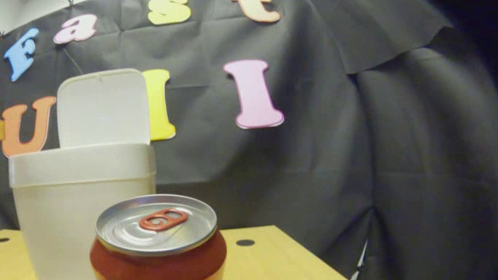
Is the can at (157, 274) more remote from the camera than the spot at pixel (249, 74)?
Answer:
No.
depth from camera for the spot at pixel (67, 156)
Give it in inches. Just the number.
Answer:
8.2
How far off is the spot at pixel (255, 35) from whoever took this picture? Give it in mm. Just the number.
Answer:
886
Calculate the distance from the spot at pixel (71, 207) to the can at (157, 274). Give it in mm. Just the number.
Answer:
218
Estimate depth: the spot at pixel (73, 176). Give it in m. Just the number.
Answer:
0.206
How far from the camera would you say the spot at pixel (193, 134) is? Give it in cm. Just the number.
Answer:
77.7
